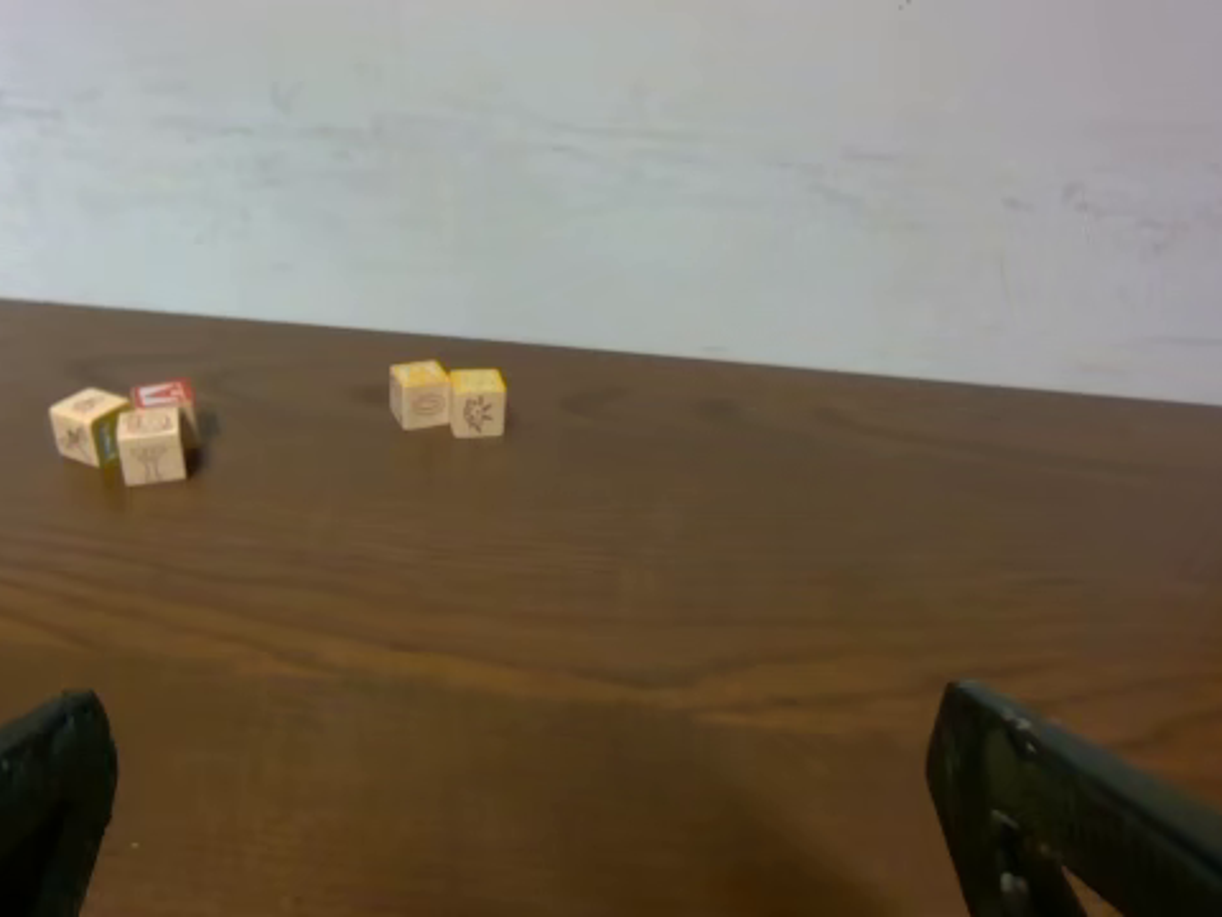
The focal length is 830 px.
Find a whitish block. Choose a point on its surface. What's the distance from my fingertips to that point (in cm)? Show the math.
Where the fingertips would meet: pixel (502, 758), depth ≈ 9.5 cm
Whitish block: pixel (146, 429), depth ≈ 41.5 cm
Ahead = object depth - fingertip depth = 41.5 - 9.5 = 32.0 cm
Right of the fingertips ≈ -18.0 cm
Down from the fingertips ≈ -4.8 cm
Distance = sqrt(ahead^2 + right^2 + down^2) = sqrt(32.0^2 + (-18.0)^2 + (-4.8)^2) = 37.0 cm
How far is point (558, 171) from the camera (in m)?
0.54
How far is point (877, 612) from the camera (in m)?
0.37
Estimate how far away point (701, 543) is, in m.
0.41
